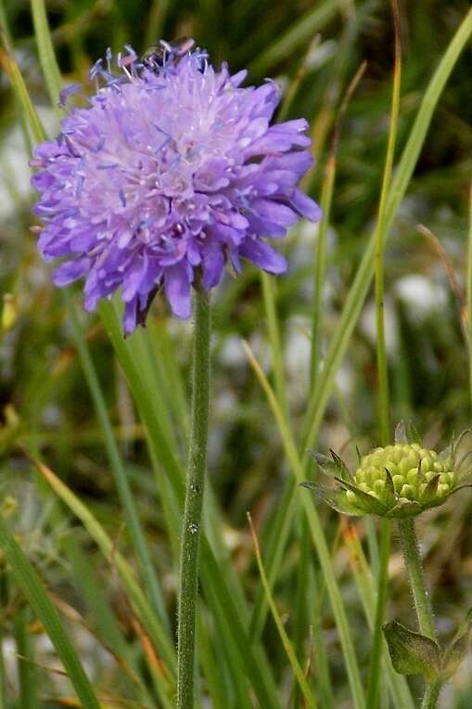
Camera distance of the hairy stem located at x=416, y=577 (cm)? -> approximately 20.0 cm
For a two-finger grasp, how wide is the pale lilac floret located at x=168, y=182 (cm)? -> approximately 3.1 cm
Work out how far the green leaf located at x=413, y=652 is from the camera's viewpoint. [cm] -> approximately 19.8 cm
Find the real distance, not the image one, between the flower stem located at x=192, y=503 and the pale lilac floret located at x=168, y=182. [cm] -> approximately 3.4 cm
